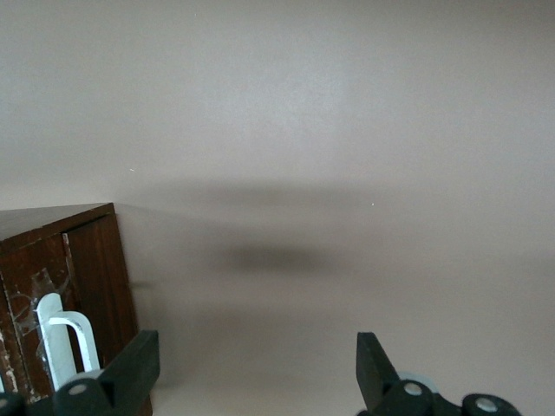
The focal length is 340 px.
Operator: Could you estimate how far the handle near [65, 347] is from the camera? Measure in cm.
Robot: 34
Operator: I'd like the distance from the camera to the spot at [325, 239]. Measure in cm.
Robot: 48
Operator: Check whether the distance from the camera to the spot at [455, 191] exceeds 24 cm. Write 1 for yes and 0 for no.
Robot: 1
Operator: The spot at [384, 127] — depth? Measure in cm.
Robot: 44
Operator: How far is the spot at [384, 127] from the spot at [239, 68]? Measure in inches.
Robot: 8
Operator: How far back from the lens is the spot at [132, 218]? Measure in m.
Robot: 0.47
